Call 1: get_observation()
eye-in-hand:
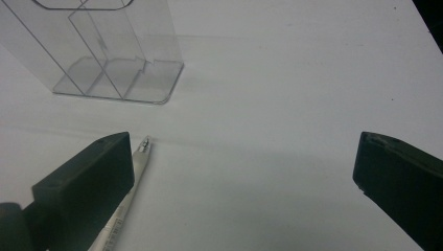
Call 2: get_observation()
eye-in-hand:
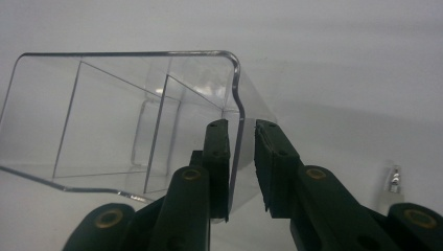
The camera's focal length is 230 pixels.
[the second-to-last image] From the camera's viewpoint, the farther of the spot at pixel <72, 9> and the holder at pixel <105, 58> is the holder at pixel <105, 58>.
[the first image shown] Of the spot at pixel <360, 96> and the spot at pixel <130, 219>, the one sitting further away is the spot at pixel <360, 96>.
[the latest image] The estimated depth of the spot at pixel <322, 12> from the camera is 165mm.
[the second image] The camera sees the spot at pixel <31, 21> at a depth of 298mm.
